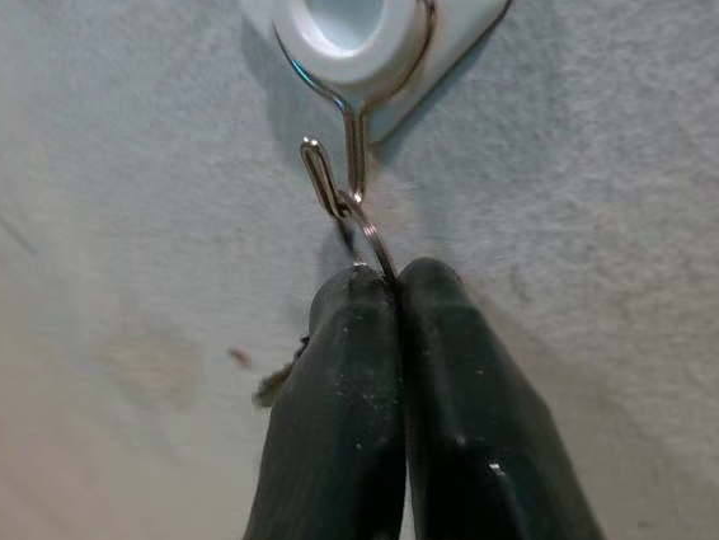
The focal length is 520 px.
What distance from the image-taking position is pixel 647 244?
0.271ft

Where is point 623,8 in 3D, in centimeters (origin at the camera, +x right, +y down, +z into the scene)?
(3.7, -3.7, 7.1)

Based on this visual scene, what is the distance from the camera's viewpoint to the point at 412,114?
9.5 centimetres

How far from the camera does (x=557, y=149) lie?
0.08 m

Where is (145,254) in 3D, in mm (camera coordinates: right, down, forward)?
(-69, -5, 164)

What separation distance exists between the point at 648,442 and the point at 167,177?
12.9 centimetres

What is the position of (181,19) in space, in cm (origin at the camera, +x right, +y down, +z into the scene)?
(-4.0, -5.6, 11.2)

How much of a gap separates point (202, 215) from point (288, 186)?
4.0cm

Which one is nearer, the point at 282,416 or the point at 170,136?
the point at 282,416

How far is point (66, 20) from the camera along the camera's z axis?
13.3 cm

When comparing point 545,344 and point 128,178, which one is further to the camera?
point 128,178

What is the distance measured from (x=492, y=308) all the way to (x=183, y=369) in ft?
0.41

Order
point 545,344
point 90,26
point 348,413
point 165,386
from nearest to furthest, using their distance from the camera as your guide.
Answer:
point 348,413
point 545,344
point 90,26
point 165,386

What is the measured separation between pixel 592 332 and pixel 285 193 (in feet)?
0.22

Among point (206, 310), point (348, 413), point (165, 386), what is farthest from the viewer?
point (165, 386)

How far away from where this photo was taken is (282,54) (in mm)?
100

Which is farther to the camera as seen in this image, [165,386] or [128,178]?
[165,386]

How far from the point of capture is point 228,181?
12.5 centimetres

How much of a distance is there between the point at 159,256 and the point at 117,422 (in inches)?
4.46

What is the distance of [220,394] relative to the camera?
17.5 centimetres

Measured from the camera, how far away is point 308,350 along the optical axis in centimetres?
8.0

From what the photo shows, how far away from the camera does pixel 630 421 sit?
9.7 cm

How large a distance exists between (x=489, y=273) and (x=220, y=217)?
0.242 feet
